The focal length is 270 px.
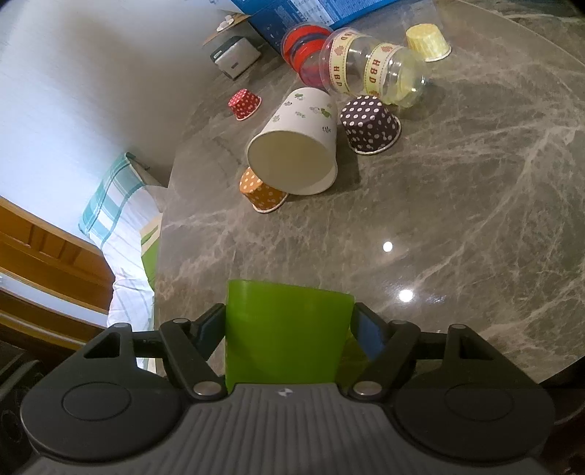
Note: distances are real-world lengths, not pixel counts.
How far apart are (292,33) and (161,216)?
51.2 cm

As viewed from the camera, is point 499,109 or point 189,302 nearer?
point 499,109

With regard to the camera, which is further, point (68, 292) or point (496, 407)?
point (68, 292)

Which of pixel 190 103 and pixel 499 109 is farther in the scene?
pixel 190 103

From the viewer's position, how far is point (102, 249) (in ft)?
3.03

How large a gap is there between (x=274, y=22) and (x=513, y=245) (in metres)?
0.44

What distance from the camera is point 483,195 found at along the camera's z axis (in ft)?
0.46

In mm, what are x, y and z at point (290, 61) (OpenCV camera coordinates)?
(0, -220, 273)

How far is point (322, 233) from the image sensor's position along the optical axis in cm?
20.7

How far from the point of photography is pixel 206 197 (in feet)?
1.12

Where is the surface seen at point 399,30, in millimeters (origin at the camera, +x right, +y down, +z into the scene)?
(142, -281, 253)

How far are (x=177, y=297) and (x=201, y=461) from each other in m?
0.29

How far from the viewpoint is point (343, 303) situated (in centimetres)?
11.6

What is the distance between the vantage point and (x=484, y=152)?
0.482 ft

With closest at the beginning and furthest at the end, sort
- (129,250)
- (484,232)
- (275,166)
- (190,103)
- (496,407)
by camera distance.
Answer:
(496,407)
(484,232)
(275,166)
(190,103)
(129,250)

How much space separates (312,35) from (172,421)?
0.34 meters

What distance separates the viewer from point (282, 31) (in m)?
0.34

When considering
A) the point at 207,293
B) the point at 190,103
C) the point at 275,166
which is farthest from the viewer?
the point at 190,103

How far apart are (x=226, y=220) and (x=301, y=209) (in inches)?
3.97

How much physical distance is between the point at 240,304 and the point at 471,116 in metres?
0.21

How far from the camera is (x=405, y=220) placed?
0.555 feet

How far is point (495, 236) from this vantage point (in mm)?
128

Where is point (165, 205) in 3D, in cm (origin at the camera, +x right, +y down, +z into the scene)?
(-21.1, -6.7, 42.4)
